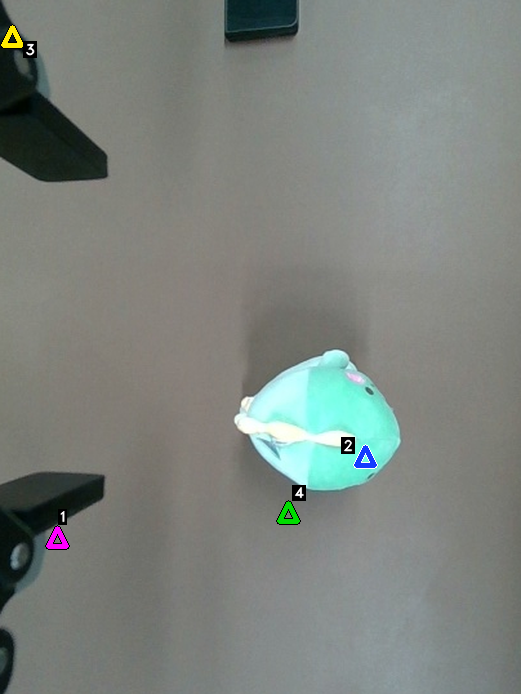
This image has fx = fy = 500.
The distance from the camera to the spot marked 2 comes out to thirty-eight centimetres.
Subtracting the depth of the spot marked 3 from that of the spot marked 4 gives forty-five centimetres.
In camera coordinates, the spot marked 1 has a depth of sixty centimetres.
